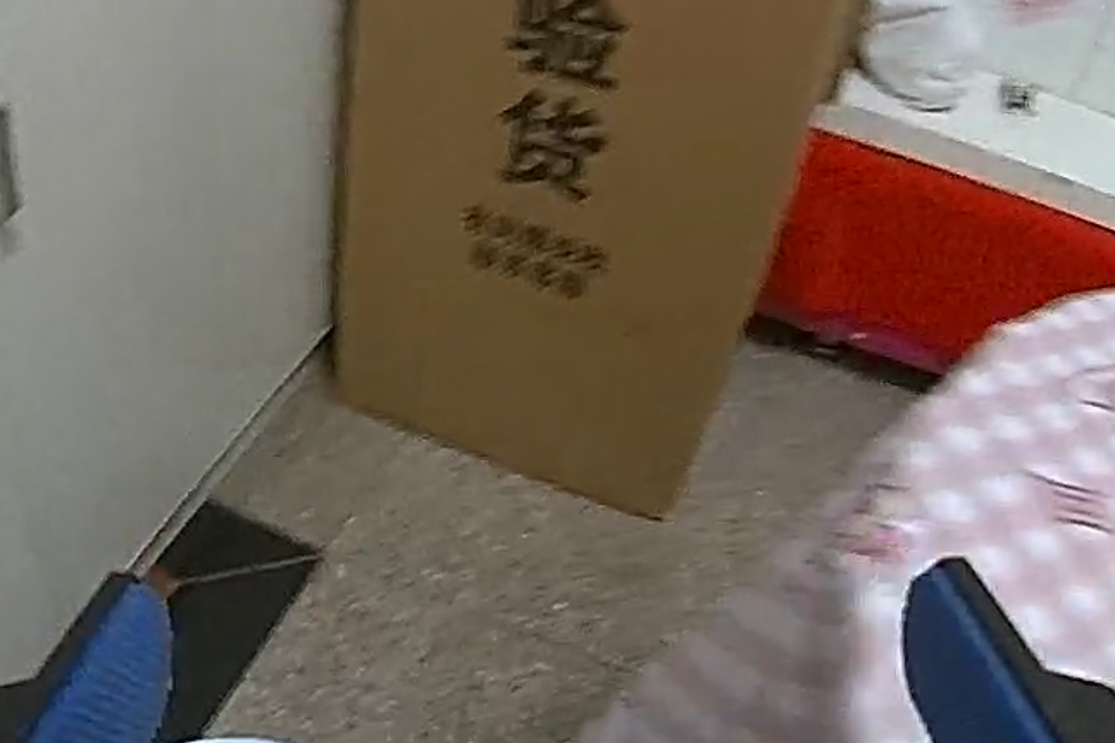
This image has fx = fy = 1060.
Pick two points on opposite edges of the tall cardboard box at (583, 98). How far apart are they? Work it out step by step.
Physical size: about 43.7 cm
Endpoints: (354, 55), (803, 140)
Size in the image = sqrt((803 - 354)^2 + (140 - 55)^2) = 457 px
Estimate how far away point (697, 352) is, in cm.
108.4
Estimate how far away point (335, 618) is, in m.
1.051
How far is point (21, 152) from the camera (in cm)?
64.2
